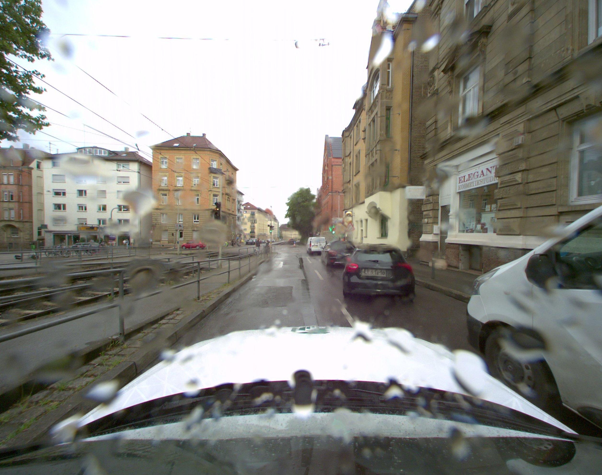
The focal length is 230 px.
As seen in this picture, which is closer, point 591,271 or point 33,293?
point 591,271

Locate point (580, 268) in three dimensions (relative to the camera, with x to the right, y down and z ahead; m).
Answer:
(1.96, 0.22, 1.57)

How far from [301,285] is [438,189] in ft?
26.7

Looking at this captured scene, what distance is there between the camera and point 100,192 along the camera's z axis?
4690cm

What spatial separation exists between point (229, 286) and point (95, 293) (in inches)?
179

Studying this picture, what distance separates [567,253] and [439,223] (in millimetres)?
10315

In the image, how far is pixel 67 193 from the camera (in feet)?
153

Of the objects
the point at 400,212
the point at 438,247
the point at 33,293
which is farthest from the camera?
the point at 400,212

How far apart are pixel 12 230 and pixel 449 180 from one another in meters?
72.9

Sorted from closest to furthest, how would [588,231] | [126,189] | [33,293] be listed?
[588,231]
[33,293]
[126,189]

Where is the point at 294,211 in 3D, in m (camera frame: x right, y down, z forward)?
(-2.11, -8.75, 79.77)

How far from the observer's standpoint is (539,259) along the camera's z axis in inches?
69.9

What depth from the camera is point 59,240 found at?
4800 centimetres

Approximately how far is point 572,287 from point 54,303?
10.0 m

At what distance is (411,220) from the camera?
14770 mm

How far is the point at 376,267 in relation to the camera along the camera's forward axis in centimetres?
546

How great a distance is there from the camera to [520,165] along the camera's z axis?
6476mm

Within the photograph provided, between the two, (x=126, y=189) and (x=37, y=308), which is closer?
(x=37, y=308)

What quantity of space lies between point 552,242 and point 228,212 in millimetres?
55378

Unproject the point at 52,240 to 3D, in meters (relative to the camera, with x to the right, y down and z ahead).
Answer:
(-48.45, 0.54, 46.87)

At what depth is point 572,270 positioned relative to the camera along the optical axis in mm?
1635

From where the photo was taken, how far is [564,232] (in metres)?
1.65

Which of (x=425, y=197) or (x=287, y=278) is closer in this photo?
(x=287, y=278)
